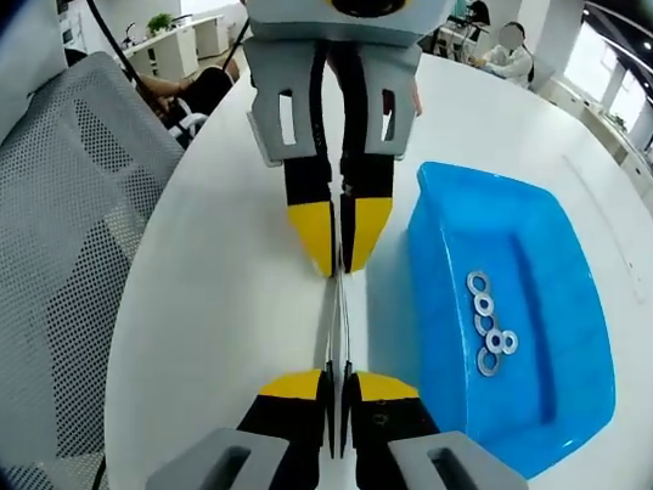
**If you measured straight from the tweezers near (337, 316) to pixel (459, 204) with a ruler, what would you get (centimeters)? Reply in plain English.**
The actual distance between the tweezers near (337, 316) and pixel (459, 204) is close to 10.6cm.

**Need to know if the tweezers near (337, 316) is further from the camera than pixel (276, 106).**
yes

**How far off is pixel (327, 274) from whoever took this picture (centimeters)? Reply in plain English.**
The camera sees pixel (327, 274) at a depth of 14.5cm.

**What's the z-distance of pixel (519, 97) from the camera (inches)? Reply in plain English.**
The distance between the lens and pixel (519, 97) is 18.0in.

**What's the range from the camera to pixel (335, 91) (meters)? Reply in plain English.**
In this image, the depth of pixel (335, 91) is roughly 0.304m.

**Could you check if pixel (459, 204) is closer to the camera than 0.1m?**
no

